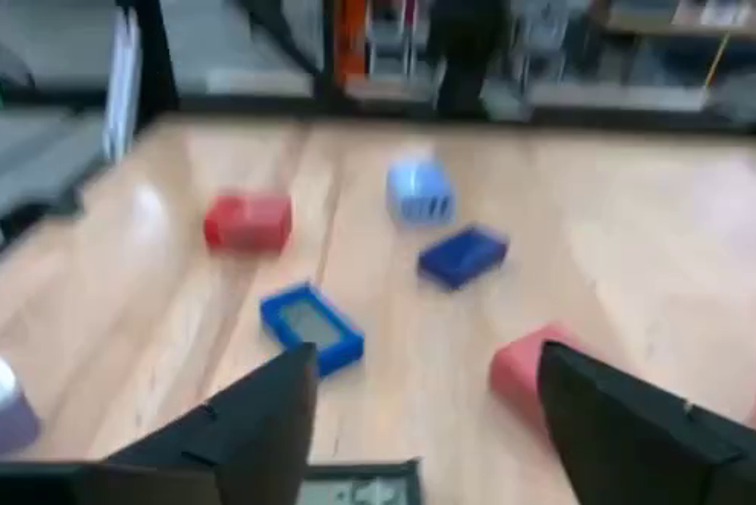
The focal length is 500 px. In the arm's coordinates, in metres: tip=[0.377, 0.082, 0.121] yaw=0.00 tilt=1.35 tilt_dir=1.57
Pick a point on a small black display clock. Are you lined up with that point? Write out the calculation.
Small black display clock: at (361, 504)
Spot straight below the gripper: below the image
Error right in the image ≈ -0.018 m
Error up in the image ≈ 0.036 m
Image right, in the arm's axes = (cos(yaw), sin(yaw)) = (cos(0.00), sin(0.00)) = (1.000, 0.000)
Image up, in the arm's axes = (-sin(yaw), cos(yaw)) = (0.000, 1.000)
Move = error right * image right + error up * image up = -0.018 * (1.000, 0.000) + 0.036 * (0.000, 1.000) = (-0.018, 0.036) m
New position = tip + move = (0.377, 0.082) + (-0.018, 0.036) = (0.359, 0.118) m
Distance to move = sqrt((-0.018)^2 + 0.036^2) = 0.040 m
Lined up (within 0.02 m)? 0.040 >= 0.02, so no
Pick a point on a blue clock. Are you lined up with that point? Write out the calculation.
Blue clock: at (301, 318)
Spot straight below the gripper: below the image
Error right in the image ≈ -0.057 m
Error up in the image ≈ 0.148 m
Image right, in the arm's axes = (cos(yaw), sin(yaw)) = (cos(0.00), sin(0.00)) = (1.000, 0.000)
Image up, in the arm's axes = (-sin(yaw), cos(yaw)) = (0.000, 1.000)
Move = error right * image right + error up * image up = -0.057 * (1.000, 0.000) + 0.148 * (0.000, 1.000) = (-0.057, 0.148) m
New position = tip + move = (0.377, 0.082) + (-0.057, 0.148) = (0.320, 0.230) m
Distance to move = sqrt((-0.057)^2 + 0.148^2) = 0.159 m
Lined up (within 0.02 m)? 0.159 >= 0.02, so no
